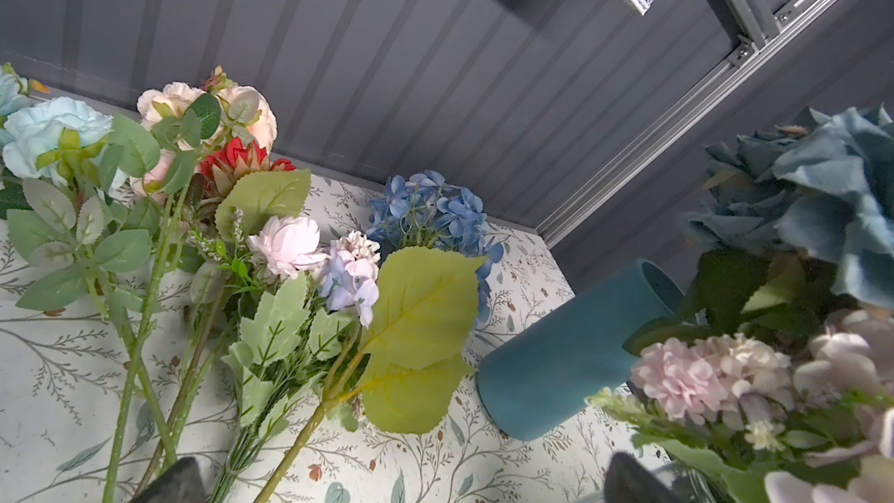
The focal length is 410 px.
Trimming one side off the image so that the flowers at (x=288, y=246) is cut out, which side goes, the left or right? Left.
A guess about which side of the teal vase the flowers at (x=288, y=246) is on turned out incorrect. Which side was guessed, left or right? Right.
